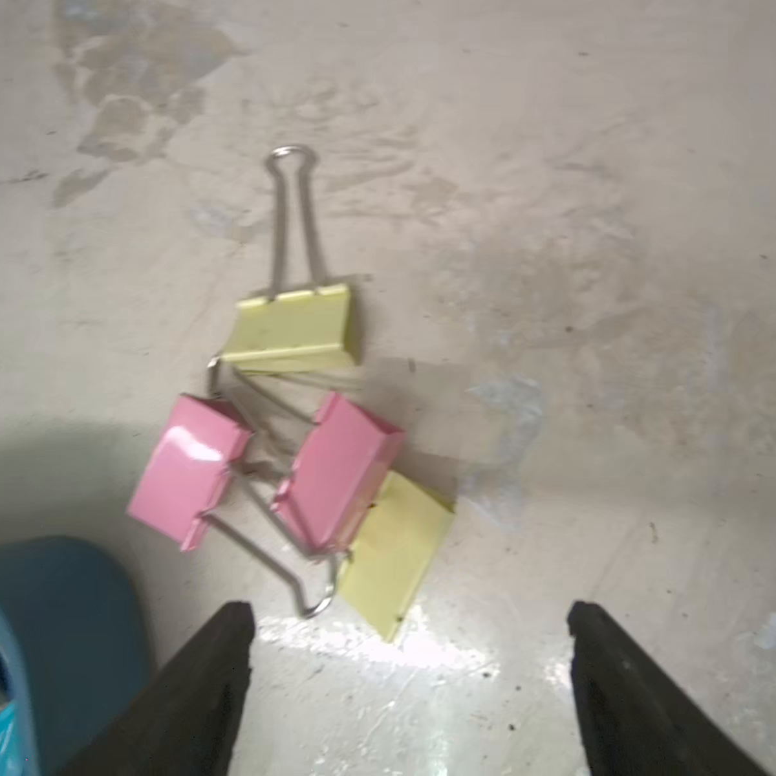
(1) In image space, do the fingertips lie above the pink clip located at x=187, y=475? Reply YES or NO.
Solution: NO
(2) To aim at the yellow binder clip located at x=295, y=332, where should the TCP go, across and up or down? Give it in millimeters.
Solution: 49 mm left, then 26 mm up
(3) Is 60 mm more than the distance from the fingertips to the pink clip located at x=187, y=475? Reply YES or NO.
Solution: NO
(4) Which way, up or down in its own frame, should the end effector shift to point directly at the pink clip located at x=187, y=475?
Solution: down
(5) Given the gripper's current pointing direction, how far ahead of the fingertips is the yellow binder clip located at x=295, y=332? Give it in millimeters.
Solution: roughly 106 mm
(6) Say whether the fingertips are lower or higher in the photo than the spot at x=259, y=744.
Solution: higher
